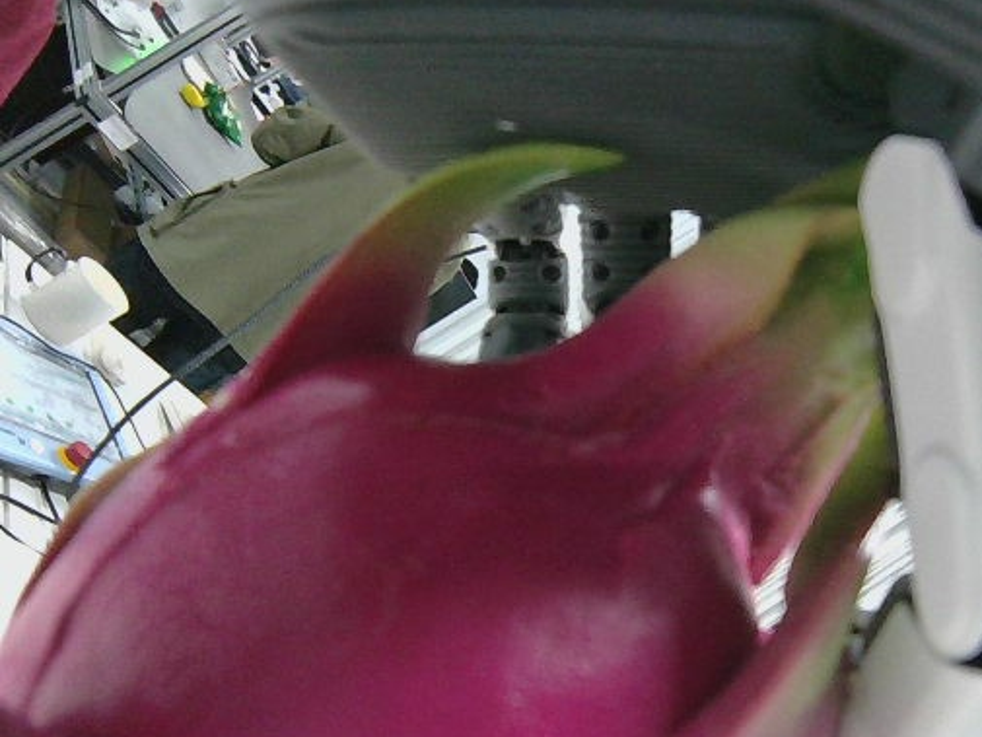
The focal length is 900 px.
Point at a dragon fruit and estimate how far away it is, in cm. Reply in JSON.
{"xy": [409, 631], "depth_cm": 8.6}
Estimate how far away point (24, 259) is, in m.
1.280
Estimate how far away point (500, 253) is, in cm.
14.7
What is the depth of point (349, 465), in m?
0.093
